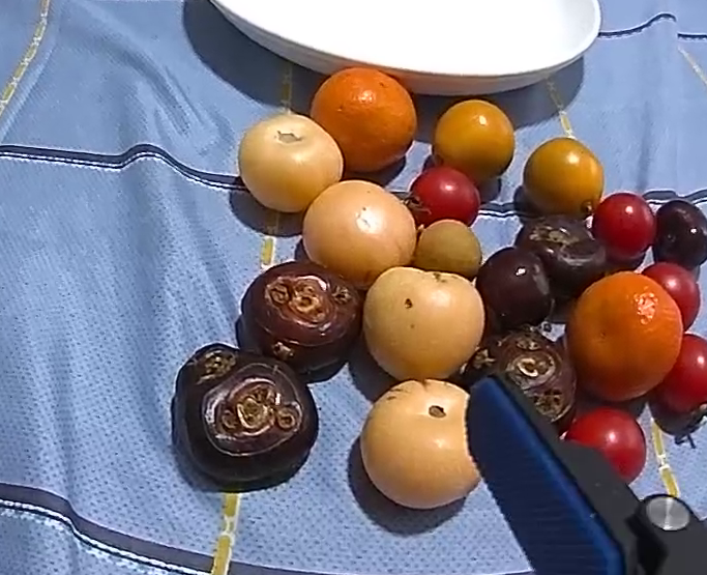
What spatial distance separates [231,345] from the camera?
0.222m

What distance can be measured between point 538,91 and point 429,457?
9.64 inches

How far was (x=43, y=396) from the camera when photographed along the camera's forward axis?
196 mm

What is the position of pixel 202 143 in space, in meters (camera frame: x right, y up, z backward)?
(-0.070, 0.067, -0.286)

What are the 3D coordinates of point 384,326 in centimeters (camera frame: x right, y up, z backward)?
(1.0, -1.3, -20.7)

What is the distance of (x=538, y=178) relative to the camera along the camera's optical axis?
267mm

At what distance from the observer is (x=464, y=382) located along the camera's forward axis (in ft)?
0.724

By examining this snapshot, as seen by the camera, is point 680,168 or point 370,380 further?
point 680,168

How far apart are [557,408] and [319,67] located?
193 millimetres

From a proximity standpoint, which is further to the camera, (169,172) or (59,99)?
(59,99)

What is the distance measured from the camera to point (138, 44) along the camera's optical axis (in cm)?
32.5

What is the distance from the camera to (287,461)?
0.624 ft

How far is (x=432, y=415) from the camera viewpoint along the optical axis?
0.188 m

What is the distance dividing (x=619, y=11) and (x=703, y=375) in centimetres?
32.2

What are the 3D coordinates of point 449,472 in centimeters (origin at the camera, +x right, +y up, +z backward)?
(3.0, -5.4, -18.0)

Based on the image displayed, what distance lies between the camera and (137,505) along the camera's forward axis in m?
0.183

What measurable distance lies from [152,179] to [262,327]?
91 millimetres

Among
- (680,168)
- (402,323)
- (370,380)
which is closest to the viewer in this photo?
(402,323)

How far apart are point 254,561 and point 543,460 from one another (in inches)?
4.63

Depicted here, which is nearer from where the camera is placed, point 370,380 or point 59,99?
point 370,380

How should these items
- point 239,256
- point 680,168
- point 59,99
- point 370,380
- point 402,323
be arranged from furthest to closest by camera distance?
point 680,168 > point 59,99 > point 239,256 > point 370,380 > point 402,323

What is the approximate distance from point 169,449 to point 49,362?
5.5 centimetres

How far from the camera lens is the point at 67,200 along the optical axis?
0.255 meters
